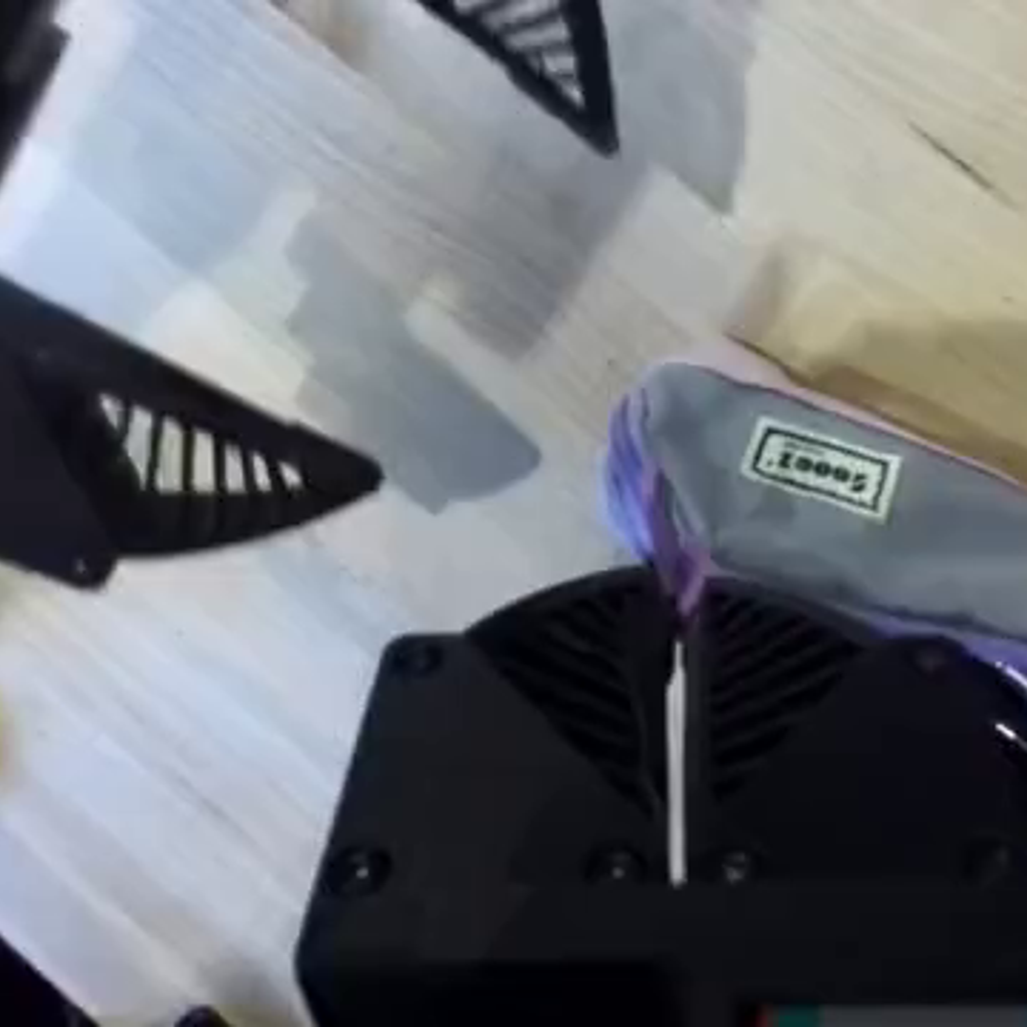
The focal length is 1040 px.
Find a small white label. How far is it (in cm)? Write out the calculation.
Pixel: (803, 460)
Endpoints: (748, 446), (893, 489)
Apparent size = √((893 - 748)² + (489 - 446)²) = 151 px
Actual size ≈ 3.9 cm
Distance = focal length · actual size / apparent size = 1040 · 3.9 / 151 = 26.9 cm
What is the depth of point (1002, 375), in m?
0.317
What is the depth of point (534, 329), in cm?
34.4
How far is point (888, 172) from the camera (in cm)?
31.6
